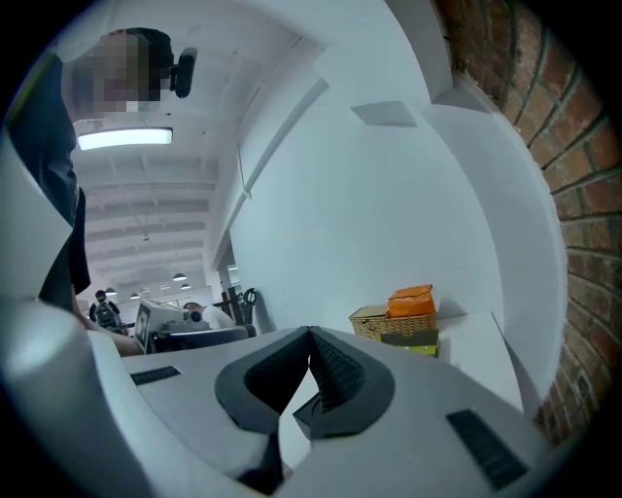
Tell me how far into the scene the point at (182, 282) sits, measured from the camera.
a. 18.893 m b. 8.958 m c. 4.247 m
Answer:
c.
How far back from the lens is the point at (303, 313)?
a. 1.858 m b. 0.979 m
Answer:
b.
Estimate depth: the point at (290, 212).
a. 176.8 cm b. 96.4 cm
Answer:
b.
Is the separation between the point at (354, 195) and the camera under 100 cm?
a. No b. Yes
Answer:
b.
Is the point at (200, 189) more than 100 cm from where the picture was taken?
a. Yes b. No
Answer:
a.
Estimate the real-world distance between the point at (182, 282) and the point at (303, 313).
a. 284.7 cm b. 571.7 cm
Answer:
b.
